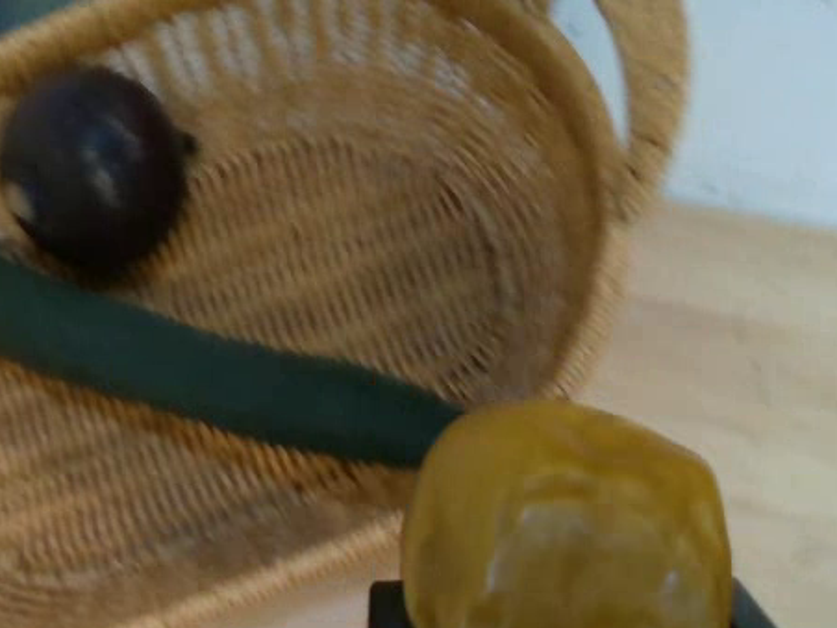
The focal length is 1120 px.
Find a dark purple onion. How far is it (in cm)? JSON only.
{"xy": [93, 169], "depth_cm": 42.7}
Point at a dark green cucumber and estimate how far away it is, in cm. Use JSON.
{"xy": [163, 362], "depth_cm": 41.3}
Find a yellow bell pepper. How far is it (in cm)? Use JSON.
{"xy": [567, 602], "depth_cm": 14.9}
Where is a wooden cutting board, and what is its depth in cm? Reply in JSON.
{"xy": [808, 371], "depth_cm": 41.8}
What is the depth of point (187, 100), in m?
0.491
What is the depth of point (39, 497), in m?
0.465
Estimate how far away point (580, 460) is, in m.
0.156
